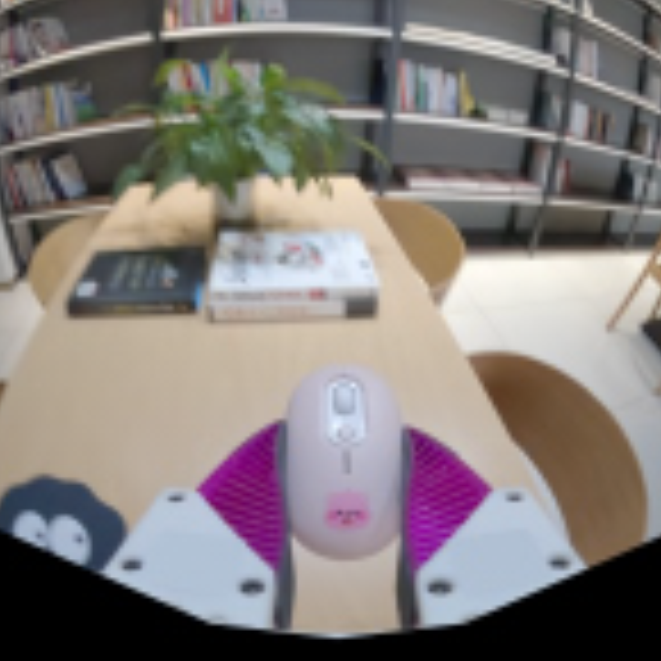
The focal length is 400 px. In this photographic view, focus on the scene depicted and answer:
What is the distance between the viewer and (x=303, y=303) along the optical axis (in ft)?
2.022

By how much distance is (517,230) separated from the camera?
2.582 meters

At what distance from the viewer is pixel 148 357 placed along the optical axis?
538 mm

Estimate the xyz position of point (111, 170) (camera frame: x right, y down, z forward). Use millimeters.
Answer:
(-1295, -888, 1943)

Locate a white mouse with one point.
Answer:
(339, 462)

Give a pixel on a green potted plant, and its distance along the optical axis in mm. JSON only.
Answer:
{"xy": [248, 125], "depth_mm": 565}

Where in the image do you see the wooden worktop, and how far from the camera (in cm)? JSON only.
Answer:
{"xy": [170, 385], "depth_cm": 50.4}

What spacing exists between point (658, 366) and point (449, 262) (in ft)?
5.561

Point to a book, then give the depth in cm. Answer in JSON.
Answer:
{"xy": [294, 271], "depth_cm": 64.0}

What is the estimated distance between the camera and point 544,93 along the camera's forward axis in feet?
6.139

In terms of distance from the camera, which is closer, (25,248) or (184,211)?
(184,211)

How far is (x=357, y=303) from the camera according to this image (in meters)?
0.627

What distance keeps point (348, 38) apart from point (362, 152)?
66.0 cm

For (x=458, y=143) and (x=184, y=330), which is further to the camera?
(x=458, y=143)

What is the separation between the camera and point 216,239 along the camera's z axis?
81.1 centimetres

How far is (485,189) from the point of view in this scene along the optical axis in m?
2.058

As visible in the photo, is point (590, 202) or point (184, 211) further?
point (590, 202)

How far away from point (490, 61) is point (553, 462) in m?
2.232

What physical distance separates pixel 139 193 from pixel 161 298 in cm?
61.4

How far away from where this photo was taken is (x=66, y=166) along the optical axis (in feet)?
5.637

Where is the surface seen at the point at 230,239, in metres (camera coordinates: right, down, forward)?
(-0.187, -0.166, 0.711)
